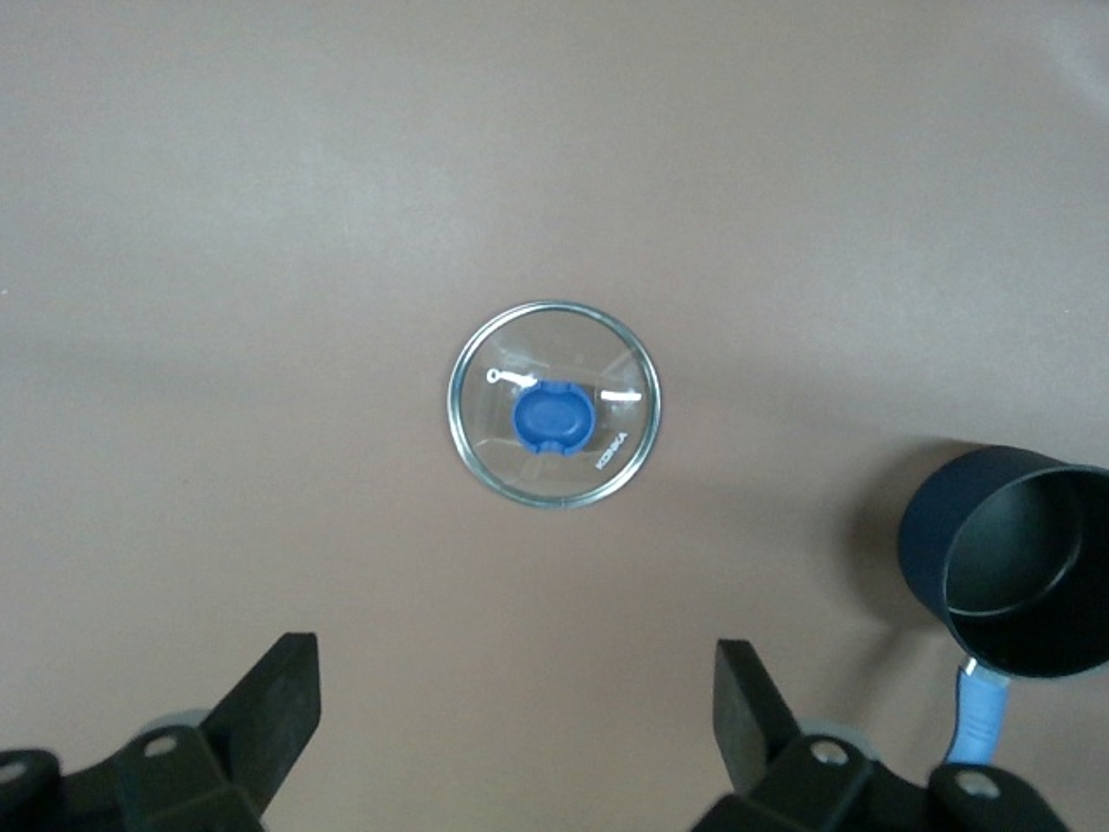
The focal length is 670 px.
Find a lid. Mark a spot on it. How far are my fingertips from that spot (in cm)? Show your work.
Where the fingertips would meet: at (517, 677), depth: about 16.4 cm
Lid: at (557, 406), depth: about 49.7 cm
Ahead = object depth - fingertip depth = 49.7 - 16.4 = 33.3 cm
Right of the fingertips: about 0.8 cm
Down from the fingertips: about -7.5 cm
Distance = sqrt(ahead^2 + right^2 + down^2) = sqrt(33.3^2 + 0.8^2 + (-7.5)^2) = 34.1 cm
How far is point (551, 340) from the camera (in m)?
0.544
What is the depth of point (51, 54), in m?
0.510
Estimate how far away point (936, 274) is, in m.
0.530
